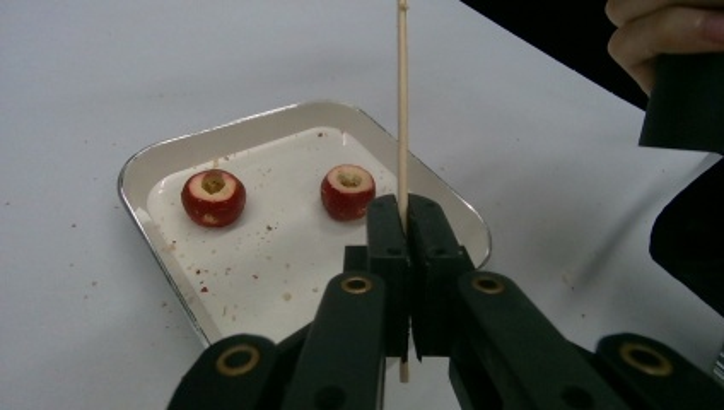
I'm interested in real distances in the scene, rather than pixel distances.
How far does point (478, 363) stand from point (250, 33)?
338 mm

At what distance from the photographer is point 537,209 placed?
252 mm

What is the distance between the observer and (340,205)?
0.192m

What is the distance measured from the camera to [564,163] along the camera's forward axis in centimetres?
29.8

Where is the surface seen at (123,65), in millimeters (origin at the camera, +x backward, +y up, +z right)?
(-258, 98, -167)

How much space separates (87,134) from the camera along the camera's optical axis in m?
0.210

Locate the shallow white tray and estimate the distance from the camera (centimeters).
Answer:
(258, 120), 22.3 centimeters

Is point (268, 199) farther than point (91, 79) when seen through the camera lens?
No

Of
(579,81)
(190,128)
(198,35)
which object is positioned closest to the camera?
(190,128)

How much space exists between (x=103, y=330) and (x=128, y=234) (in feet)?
0.153

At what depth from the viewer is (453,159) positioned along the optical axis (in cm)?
26.9

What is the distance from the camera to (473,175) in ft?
0.863

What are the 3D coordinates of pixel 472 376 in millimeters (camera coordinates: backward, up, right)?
(-68, -31, 20)

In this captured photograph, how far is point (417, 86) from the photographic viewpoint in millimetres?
330

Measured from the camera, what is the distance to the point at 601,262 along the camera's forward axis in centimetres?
23.2

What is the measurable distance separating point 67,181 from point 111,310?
8.0 cm

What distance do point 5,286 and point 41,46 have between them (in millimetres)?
190

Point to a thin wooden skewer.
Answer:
[402, 111]

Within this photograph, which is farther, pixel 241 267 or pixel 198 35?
pixel 198 35
